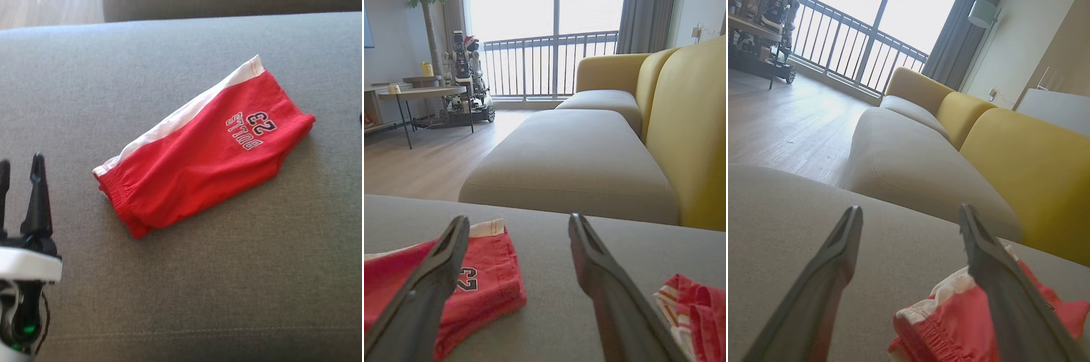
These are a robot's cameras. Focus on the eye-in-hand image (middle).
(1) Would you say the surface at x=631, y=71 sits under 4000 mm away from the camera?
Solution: yes
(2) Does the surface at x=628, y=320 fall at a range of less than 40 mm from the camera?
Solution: no
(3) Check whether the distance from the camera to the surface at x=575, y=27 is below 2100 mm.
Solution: no
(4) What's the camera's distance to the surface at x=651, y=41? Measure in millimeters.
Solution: around 2686 mm
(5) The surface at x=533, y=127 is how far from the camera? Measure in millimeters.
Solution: around 1069 mm
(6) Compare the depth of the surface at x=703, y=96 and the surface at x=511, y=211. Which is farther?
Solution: the surface at x=703, y=96
